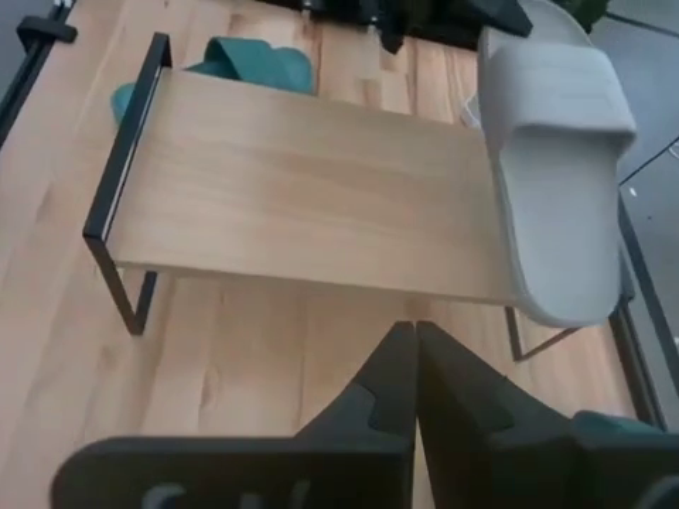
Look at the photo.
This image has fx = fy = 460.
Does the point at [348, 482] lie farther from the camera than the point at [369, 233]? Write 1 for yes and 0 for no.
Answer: 0
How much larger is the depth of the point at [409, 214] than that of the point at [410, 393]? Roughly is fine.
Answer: The gap is 325mm.
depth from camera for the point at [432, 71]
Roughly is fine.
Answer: Around 739mm.
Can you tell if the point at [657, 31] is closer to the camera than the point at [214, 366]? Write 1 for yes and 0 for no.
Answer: 0
